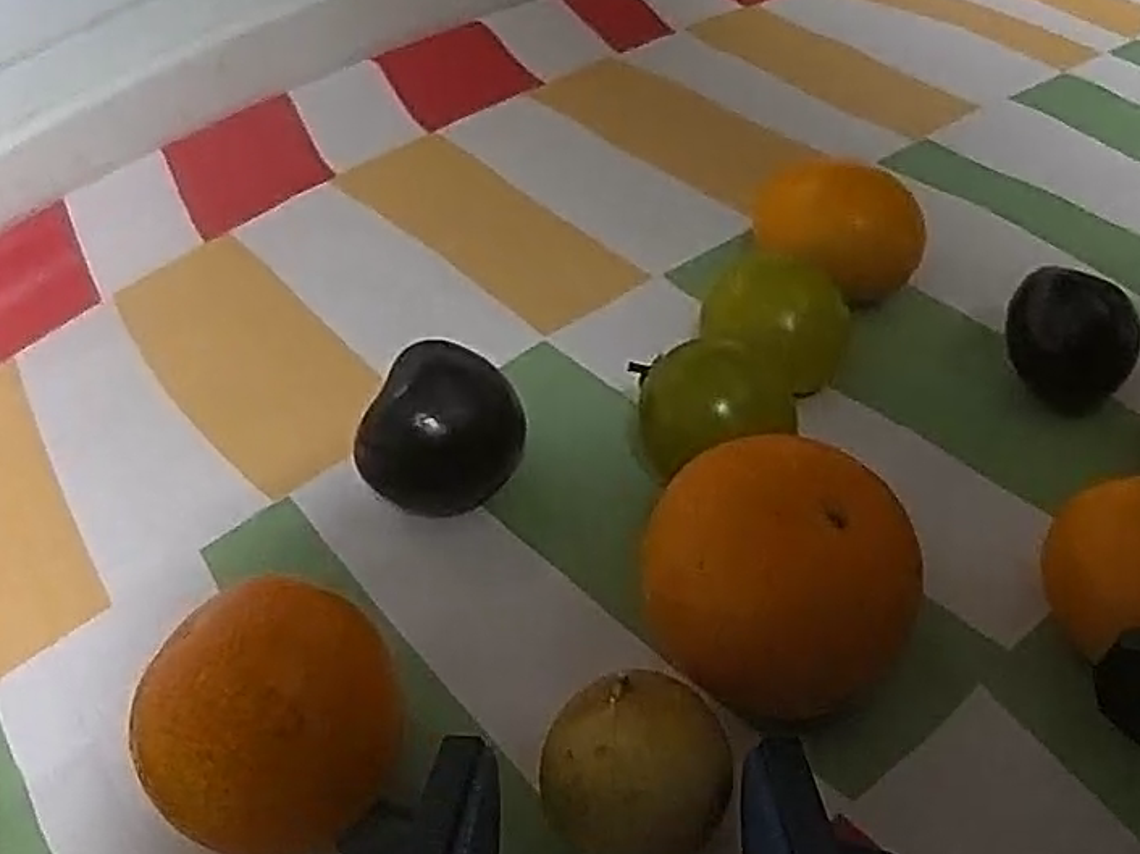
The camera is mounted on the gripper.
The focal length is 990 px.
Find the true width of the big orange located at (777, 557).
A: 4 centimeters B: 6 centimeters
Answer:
A
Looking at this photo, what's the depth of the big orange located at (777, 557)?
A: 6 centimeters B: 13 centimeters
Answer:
B
